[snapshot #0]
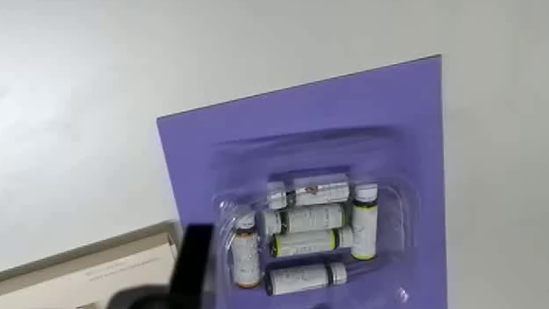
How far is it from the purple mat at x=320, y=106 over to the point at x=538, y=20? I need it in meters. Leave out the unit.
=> 0.216
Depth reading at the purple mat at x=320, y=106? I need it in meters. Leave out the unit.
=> 0.566
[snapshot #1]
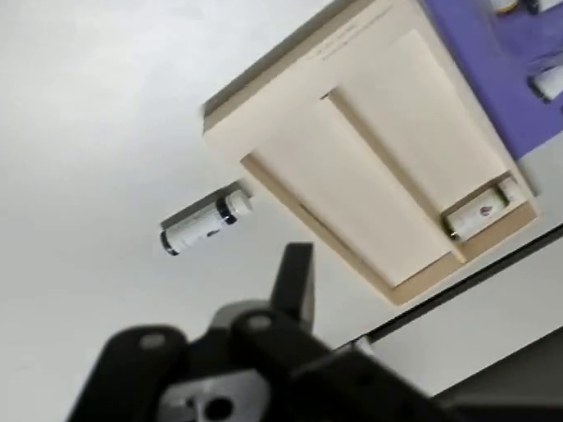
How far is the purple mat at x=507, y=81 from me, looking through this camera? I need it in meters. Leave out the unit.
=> 0.485
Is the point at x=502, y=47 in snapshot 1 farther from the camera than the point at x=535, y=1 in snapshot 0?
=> Nope.
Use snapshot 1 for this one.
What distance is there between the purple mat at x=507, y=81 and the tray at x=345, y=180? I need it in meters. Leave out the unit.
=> 0.161
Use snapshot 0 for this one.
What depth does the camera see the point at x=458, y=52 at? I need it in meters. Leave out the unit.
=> 0.584
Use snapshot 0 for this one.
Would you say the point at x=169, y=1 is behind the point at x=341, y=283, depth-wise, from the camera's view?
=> Nope.
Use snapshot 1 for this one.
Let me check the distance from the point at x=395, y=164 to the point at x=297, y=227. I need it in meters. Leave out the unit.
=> 0.106
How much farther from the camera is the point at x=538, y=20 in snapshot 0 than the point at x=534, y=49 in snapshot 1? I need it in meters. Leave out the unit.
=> 0.135
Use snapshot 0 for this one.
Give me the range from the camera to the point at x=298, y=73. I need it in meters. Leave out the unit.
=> 0.552
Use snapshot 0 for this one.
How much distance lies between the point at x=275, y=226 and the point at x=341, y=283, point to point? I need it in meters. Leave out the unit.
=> 0.096
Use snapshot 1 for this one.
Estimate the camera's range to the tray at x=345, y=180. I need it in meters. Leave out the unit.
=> 0.524
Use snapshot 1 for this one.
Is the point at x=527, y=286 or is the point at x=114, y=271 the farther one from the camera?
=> point at x=527, y=286
